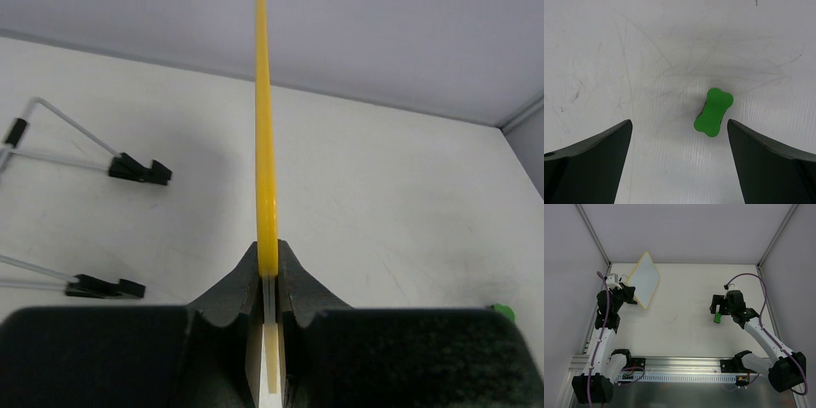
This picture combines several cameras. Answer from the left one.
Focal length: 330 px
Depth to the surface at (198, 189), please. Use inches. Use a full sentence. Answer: The depth of the surface at (198, 189) is 17.4in.
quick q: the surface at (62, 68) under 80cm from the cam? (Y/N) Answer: Y.
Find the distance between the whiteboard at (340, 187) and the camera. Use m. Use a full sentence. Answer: From the lens, the whiteboard at (340, 187) is about 0.534m away.
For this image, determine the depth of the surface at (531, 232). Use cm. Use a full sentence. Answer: The surface at (531, 232) sits 67.3cm from the camera.
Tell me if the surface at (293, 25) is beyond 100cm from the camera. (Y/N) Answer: N.
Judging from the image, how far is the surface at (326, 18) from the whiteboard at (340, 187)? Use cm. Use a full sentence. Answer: In the real scene, the surface at (326, 18) and the whiteboard at (340, 187) are separated by 26.8cm, point to point.
